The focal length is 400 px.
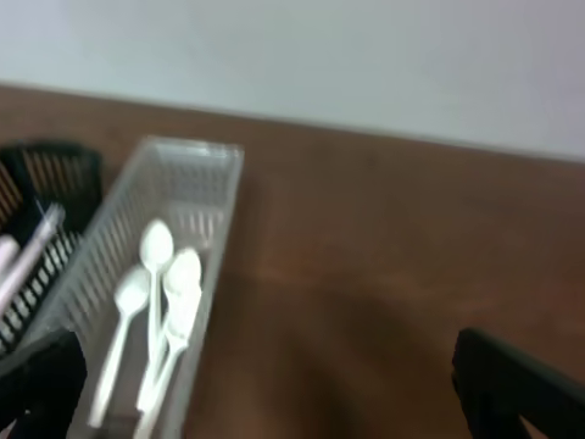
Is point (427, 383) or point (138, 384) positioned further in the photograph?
point (427, 383)

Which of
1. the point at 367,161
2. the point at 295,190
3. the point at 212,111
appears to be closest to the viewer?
the point at 295,190

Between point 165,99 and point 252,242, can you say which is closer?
point 252,242

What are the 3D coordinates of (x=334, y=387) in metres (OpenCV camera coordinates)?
(0.038, 0.155, 0.371)

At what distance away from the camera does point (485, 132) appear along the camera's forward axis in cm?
68.5

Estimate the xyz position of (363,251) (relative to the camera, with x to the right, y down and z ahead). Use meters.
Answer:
(0.087, 0.040, 0.495)

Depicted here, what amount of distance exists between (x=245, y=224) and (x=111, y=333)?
0.669 ft

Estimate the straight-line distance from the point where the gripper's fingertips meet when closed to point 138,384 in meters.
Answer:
0.310

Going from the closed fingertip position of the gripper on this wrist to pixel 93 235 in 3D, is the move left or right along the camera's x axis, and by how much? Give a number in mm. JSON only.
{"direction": "left", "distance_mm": 180}

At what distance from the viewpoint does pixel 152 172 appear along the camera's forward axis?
474 mm

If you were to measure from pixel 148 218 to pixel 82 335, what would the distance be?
6.92 inches

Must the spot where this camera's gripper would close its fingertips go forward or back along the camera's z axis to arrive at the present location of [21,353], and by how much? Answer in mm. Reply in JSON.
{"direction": "back", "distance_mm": 20}

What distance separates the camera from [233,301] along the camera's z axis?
0.424 metres

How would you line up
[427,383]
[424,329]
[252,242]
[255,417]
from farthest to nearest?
[252,242] > [424,329] > [427,383] > [255,417]

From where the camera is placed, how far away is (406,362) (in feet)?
1.304

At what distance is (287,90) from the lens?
0.669 meters

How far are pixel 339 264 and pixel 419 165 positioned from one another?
25.8 centimetres

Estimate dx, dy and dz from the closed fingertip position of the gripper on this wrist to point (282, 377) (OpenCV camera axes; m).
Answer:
(-0.002, 0.113, 0.276)

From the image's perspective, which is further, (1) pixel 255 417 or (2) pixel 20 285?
(2) pixel 20 285

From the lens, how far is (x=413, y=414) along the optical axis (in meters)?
0.362

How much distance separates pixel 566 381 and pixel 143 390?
351 millimetres

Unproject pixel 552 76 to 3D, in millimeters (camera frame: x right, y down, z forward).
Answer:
(384, -212, 612)

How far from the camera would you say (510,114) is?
0.659 meters

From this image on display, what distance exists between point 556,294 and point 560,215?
156 mm

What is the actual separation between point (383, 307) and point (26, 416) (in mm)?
398

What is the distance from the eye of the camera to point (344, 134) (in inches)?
26.87

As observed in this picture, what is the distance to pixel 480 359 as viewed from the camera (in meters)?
0.092
